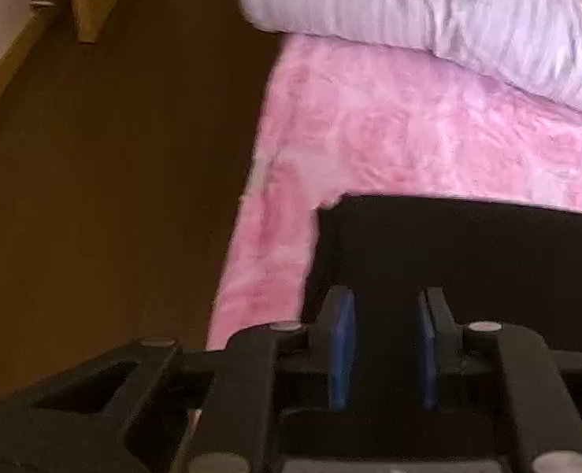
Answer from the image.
Which one's nearer, the point at 285,286 or the point at 487,125?
=> The point at 285,286
Distance of the point at 578,17 relative to the pale striped duvet at 522,3?
=> About 0.07m
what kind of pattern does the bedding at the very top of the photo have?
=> thin, faint stripes
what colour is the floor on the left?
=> the floor is dark brown.
Please report the distance between the lens and the pale striped duvet at 522,3.
=> About 0.59m
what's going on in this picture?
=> a gripper is held over a piece of black fabric lying on a pink cover, with a pale rolled or bunched bit of bedding at the top and bare floor to the left.
i need the depth for the point at 263,304
=> About 0.50m
